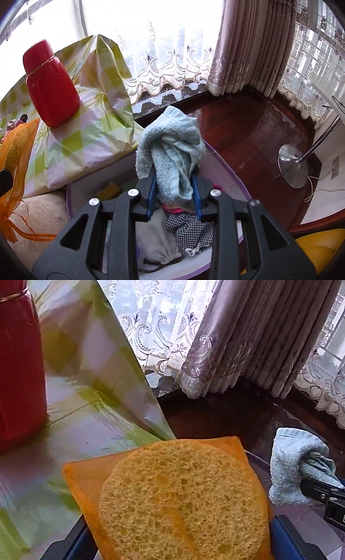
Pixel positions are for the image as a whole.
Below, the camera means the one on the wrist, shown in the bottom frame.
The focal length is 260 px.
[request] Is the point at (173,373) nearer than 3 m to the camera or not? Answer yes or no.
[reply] yes
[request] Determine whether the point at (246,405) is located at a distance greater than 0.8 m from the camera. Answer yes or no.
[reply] yes
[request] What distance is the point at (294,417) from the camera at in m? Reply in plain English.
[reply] The point at (294,417) is at a depth of 1.82 m.
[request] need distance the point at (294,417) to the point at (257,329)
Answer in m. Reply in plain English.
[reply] The point at (294,417) and the point at (257,329) sit about 0.83 m from each other.
